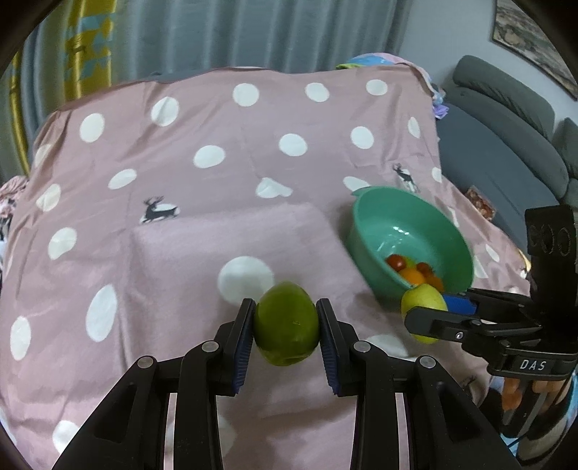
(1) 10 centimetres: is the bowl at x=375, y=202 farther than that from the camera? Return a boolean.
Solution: True
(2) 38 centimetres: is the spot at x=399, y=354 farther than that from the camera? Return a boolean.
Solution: False
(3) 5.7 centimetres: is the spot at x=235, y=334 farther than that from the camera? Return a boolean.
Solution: True
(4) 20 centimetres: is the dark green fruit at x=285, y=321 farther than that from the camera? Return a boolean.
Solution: False
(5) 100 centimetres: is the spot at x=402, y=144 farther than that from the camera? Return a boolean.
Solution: False
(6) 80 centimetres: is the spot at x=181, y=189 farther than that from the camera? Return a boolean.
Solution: False
